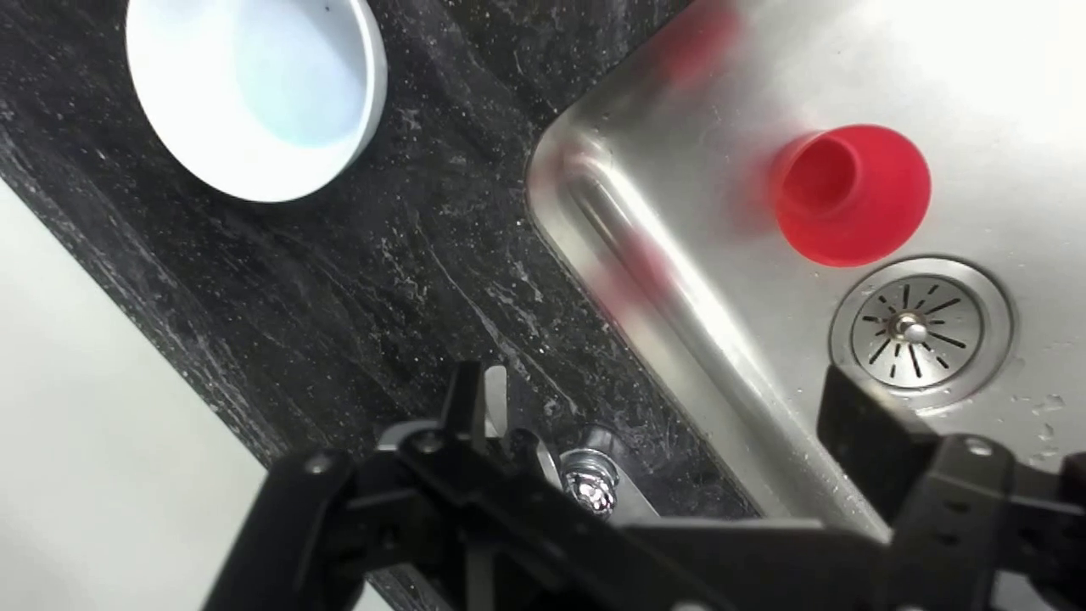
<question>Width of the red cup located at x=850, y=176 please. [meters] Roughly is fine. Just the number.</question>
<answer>0.09</answer>
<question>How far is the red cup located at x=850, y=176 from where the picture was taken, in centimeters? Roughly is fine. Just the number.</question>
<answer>41</answer>
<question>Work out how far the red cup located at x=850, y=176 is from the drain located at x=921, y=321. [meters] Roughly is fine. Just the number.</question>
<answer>0.13</answer>
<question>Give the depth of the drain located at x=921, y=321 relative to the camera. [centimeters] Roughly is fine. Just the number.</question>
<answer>46</answer>
